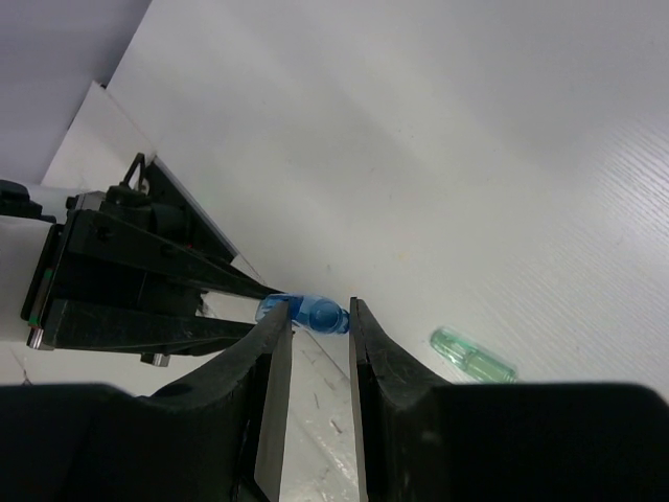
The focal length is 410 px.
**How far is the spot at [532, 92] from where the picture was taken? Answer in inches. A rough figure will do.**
I'd estimate 15 in.

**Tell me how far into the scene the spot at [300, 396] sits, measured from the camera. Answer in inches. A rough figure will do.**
Around 20 in.

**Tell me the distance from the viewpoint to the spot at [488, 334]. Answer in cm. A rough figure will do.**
Around 40 cm.

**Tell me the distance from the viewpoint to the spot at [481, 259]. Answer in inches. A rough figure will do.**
It's roughly 16 in from the lens.

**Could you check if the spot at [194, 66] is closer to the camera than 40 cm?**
no

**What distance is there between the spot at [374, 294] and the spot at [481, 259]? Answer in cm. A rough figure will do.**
Around 12 cm, point to point.

